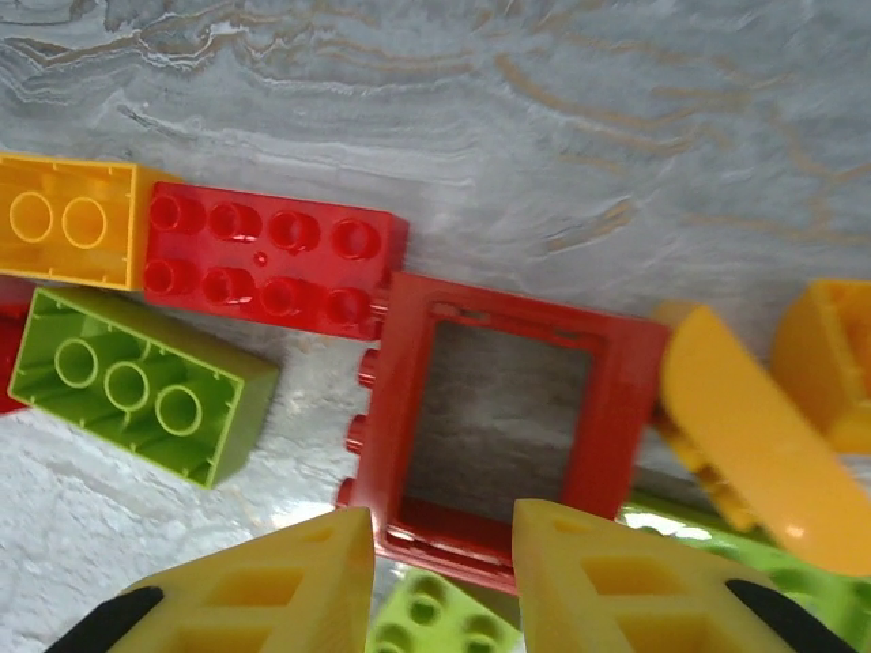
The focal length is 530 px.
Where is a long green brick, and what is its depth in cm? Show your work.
Position in the image: (150, 384)
Edge pixels: (26, 329), (257, 434)
Apparent size = sqrt((257 - 26)^2 + (434 - 329)^2) = 254 px
Physical size ≈ 6.6 cm
Distance from the camera = focal length * physical size / apparent size = 530 * 6.6 / 254 = 13.8 cm
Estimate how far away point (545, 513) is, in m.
0.084
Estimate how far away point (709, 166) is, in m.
0.129
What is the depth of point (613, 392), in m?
0.107
